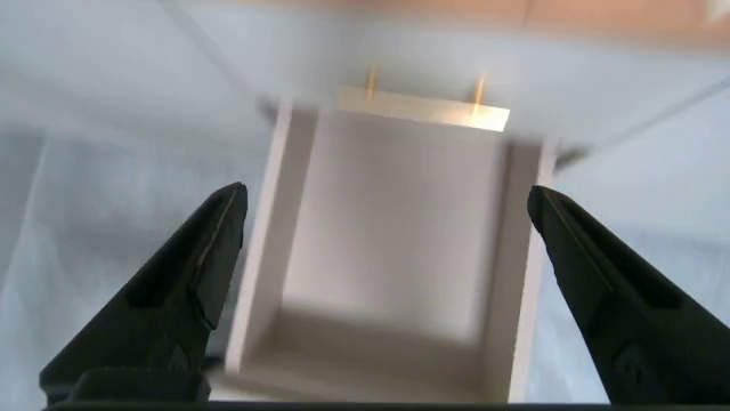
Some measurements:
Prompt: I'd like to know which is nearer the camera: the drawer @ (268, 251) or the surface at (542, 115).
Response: the surface at (542, 115)

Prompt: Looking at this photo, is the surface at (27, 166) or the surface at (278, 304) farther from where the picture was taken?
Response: the surface at (27, 166)

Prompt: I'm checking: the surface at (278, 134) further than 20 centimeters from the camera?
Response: yes

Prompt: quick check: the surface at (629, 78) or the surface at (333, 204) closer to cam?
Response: the surface at (629, 78)

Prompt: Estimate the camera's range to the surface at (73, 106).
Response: roughly 58.3 centimeters

